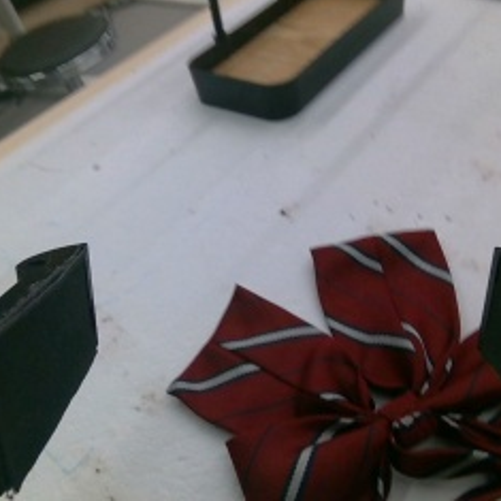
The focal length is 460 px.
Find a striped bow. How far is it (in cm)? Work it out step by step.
Pixel: (282, 380)
Edges: (238, 469), (460, 338)
Span in pixels = √((460 - 238)² + (469 - 338)²) = 258 px
True span ≈ 10.3 cm
Depth = focal length × true span / span in pixels = 460 × 10.3 / 258 = 18.4 cm
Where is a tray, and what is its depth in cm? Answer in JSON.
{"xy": [269, 62], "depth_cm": 38.1}
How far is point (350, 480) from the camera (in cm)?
15.9
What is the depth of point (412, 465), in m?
0.158
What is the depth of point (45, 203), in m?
0.325
